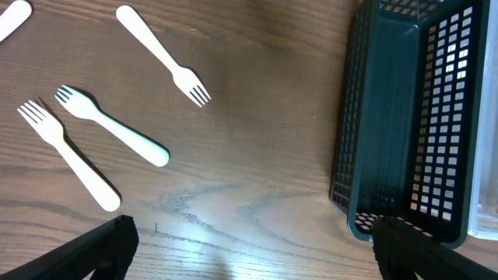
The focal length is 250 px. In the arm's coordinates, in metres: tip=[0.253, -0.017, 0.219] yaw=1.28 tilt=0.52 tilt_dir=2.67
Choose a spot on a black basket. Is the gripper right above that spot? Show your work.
Black basket: pixel (407, 127)
Going straight down, the gripper lands at: (231, 175)
Gap right in the image ≈ 0.239 m
Gap up in the image ≈ 0.066 m
Image right, in the arm's axes = (cos(yaw), sin(yaw)) = (cos(1.28), sin(1.28)) = (0.287, 0.958)
Image up, in the arm's axes = (-sin(yaw), cos(yaw)) = (-0.958, 0.287)
Move = gap right × image right + gap up × image up = 0.239 × (0.287, 0.958) + 0.066 × (-0.958, 0.287) = (0.005, 0.248) m
Goal = tip + move = (0.253, -0.017) + (0.005, 0.248) = (0.258, 0.231) m
Distance to move = √(0.005² + 0.248²) = 0.248 m
Lined up (within 0.02 m)? 0.248 ≥ 0.02, so no
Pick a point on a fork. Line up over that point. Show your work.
Fork: pixel (45, 124)
Going straight down, the gripper lands at: (231, 175)
Gap right in the image ≈ -0.226 m
Gap up in the image ≈ 0.060 m
Image right, in the arm's axes = (cos(yaw), sin(yaw)) = (cos(1.28), sin(1.28)) = (0.287, 0.958)
Image up, in the arm's axes = (-sin(yaw), cos(yaw)) = (-0.958, 0.287)
Move = gap right × image right + gap up × image up = -0.226 × (0.287, 0.958) + 0.060 × (-0.958, 0.287) = (-0.122, -0.199) m
Goal = tip + move = (0.253, -0.017) + (-0.122, -0.199) = (0.131, -0.216) m
Distance to move = √((-0.122)² + (-0.199)²) = 0.233 m
Lined up already (within 0.02 m)? 0.233 ≥ 0.02, so no
